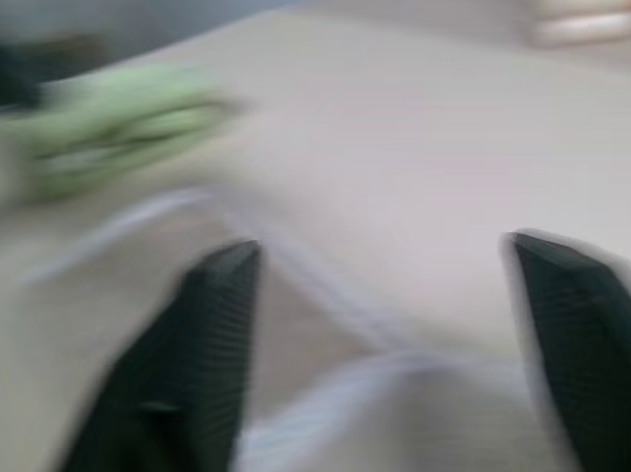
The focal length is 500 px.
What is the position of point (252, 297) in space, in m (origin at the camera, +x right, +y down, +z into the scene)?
(-0.012, 0.011, 0.096)

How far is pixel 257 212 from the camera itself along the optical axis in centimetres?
30.2

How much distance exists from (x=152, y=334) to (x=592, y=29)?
496 millimetres

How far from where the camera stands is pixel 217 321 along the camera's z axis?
0.074m

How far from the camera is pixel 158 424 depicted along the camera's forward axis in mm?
62

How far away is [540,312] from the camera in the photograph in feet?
0.278

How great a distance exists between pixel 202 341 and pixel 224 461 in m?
0.020

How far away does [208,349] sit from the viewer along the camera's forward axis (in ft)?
0.229

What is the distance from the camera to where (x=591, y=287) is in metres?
0.071

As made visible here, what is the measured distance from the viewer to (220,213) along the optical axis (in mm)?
309

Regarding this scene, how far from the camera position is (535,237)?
0.095m

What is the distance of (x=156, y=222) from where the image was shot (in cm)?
31.7

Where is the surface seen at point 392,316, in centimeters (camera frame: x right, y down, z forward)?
(3.3, 3.4, 21.2)

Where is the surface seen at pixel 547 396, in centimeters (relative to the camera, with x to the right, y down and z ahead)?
(3.9, 2.7, 8.2)

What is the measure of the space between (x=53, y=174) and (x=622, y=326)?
365 mm
